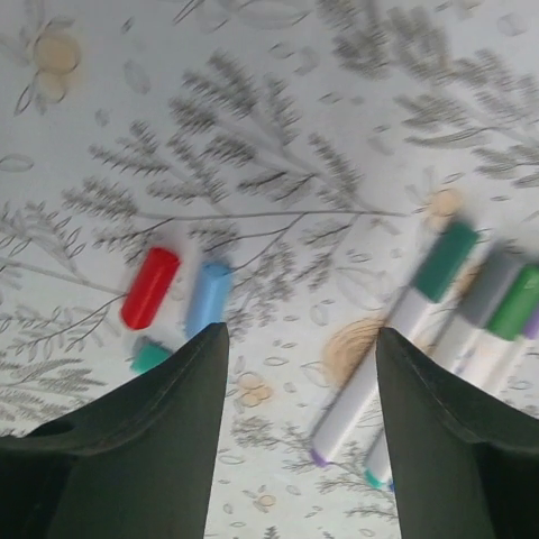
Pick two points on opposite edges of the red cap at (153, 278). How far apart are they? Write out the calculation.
Physical size ~ 3.2 cm
Endpoints: (130, 326), (168, 250)
Apparent size = sqrt((168 - 130)**2 + (326 - 250)**2) = 85 px
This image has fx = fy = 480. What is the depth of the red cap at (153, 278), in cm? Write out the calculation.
Depth = focal length * physical size / apparent size = 480 * 3.2 / 85 = 18.1 cm
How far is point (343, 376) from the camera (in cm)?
20.7
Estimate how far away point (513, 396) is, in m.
0.222
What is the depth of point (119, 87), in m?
0.153
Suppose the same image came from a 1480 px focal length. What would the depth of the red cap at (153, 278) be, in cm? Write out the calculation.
Depth = focal length * physical size / apparent size = 1480 * 3.2 / 85 = 55.7 cm
